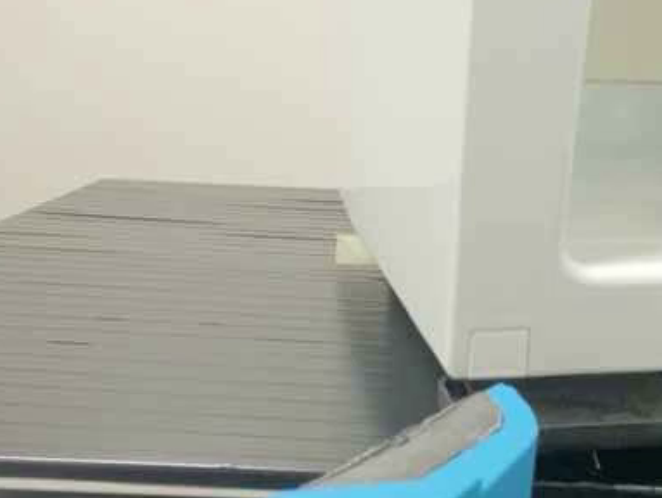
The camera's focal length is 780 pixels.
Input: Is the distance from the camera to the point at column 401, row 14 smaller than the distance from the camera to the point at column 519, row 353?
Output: nope
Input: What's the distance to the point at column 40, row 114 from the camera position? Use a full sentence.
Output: The z-distance from the camera to the point at column 40, row 114 is 92.9 centimetres.
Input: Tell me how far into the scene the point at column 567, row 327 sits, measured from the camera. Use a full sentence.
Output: The camera sees the point at column 567, row 327 at a depth of 22.8 centimetres.
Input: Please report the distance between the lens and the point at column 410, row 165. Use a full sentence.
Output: The point at column 410, row 165 has a depth from the camera of 27.7 centimetres.
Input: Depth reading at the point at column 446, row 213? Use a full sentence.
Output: The camera depth at the point at column 446, row 213 is 22.8 centimetres.
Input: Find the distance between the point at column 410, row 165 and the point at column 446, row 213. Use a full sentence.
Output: The actual distance between the point at column 410, row 165 and the point at column 446, row 213 is close to 5.3 centimetres.
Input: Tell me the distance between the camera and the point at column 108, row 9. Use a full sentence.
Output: The camera is separated from the point at column 108, row 9 by 89.2 centimetres.
